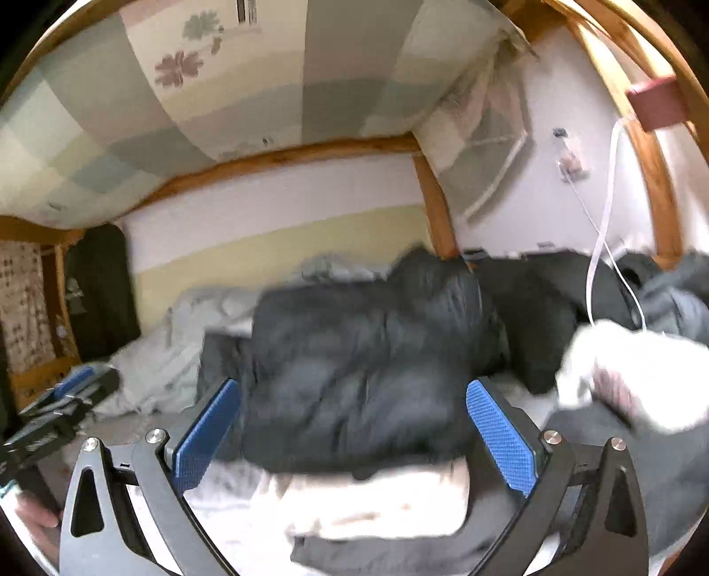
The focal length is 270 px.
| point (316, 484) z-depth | 24 cm |
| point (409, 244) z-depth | 124 cm |
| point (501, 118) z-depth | 60 cm |
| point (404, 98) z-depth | 73 cm |
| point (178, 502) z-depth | 4 cm |
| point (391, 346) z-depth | 23 cm |
